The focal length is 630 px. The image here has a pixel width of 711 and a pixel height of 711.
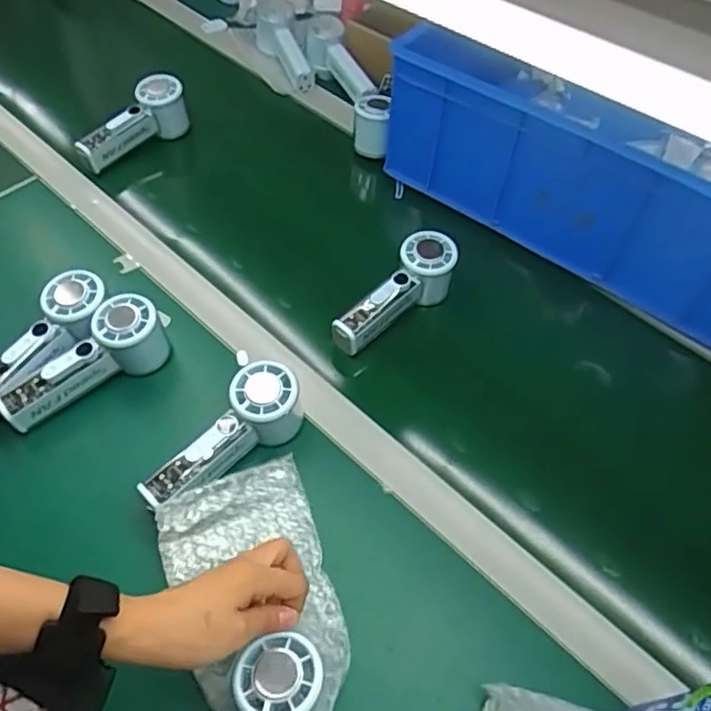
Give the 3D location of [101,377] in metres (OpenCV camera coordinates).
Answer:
(-0.234, 0.020, 0.578)

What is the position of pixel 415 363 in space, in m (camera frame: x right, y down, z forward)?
(0.064, 0.009, 0.671)

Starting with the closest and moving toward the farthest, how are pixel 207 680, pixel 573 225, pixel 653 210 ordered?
pixel 207 680
pixel 653 210
pixel 573 225

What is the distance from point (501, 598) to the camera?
1.638 ft

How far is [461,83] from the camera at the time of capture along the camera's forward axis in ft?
2.10

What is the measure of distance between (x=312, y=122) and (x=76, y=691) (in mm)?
767

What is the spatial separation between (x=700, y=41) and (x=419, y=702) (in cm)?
44.4

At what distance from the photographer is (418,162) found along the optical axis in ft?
2.44

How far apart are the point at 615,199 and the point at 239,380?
0.41 metres

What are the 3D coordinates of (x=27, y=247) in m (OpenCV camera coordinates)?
(-0.391, -0.128, 0.747)

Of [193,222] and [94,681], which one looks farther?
[193,222]

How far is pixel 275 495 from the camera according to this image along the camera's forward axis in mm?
525

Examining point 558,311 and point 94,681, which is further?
point 558,311

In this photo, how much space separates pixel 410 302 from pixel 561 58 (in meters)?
0.44

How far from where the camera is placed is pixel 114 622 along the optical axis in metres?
0.36

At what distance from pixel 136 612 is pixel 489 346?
422 mm

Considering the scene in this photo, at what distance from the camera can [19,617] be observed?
342mm

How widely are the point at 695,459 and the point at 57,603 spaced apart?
1.899 ft

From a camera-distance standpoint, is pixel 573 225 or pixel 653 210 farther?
pixel 573 225

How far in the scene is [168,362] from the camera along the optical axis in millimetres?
620

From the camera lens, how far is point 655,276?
0.63m

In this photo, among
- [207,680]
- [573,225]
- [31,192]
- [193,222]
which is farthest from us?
[193,222]

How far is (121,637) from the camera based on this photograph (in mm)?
358
